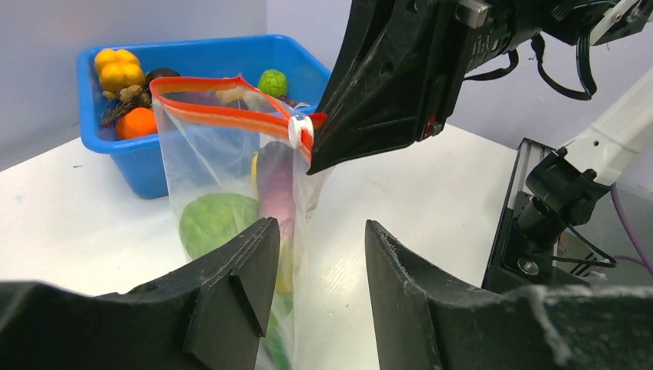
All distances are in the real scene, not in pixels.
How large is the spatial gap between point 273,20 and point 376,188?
2.046 ft

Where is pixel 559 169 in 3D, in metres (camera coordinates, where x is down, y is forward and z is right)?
(-0.027, 0.447, 0.308)

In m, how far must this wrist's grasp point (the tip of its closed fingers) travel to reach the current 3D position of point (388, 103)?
0.097

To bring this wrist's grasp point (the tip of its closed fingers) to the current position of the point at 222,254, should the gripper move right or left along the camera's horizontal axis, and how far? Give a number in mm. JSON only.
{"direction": "left", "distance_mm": 27}

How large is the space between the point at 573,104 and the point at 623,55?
110 mm

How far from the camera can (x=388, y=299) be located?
8.3 cm

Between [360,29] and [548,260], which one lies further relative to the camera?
[548,260]

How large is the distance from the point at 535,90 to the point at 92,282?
0.850 meters

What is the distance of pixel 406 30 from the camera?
0.555ft

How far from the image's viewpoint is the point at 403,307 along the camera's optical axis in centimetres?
6.7

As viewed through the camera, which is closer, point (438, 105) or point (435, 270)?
point (435, 270)

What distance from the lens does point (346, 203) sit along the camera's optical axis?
21.58 inches

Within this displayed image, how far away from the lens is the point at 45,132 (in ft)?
1.869

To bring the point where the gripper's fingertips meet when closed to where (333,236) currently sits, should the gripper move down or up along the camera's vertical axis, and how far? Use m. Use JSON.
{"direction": "down", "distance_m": 0.054}

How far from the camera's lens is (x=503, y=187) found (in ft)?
2.083

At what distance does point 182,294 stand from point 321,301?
0.374 meters

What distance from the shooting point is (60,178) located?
1.667 ft

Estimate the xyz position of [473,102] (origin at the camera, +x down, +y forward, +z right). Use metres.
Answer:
(-0.201, 0.780, 0.334)

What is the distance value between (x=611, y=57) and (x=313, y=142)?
2.374 feet

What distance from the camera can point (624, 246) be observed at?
1.811 feet

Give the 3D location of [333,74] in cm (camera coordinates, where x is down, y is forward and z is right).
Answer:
(-7.1, 20.6, 0.2)

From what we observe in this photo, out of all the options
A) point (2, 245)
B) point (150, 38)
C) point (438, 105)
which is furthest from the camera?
point (150, 38)

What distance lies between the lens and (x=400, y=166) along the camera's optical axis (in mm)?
640

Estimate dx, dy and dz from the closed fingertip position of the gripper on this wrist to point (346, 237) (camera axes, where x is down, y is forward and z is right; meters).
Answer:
(0.055, 0.349, 0.028)

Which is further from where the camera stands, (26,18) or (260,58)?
(260,58)

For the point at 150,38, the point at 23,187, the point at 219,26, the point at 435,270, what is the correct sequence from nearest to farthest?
the point at 435,270
the point at 23,187
the point at 150,38
the point at 219,26

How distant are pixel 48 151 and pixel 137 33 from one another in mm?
270
